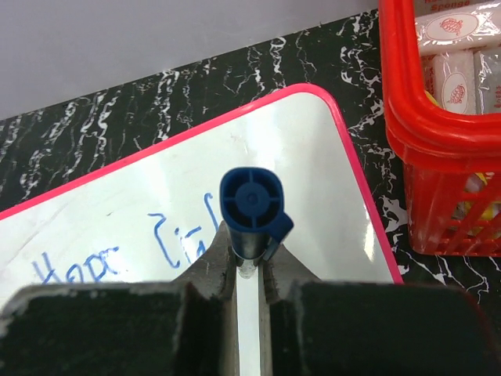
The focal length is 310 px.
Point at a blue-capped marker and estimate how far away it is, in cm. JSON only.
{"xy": [251, 192], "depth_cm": 6.4}
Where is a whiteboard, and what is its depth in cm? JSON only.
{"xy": [135, 221], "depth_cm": 23.9}
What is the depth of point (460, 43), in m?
0.232
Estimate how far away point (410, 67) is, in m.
0.113
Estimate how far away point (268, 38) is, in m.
0.536
